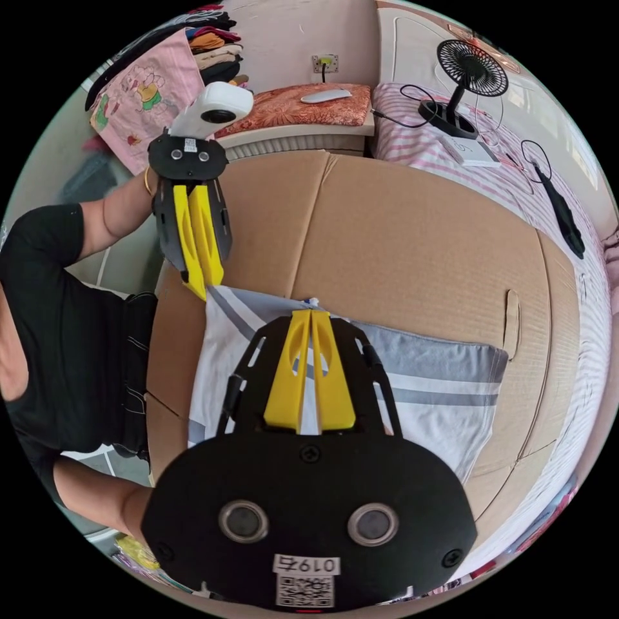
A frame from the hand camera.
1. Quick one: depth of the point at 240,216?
321 mm
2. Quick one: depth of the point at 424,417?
218 mm
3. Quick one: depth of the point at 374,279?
262 mm
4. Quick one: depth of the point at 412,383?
229 mm
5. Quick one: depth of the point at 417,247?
261 mm
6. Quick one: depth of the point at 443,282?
248 mm
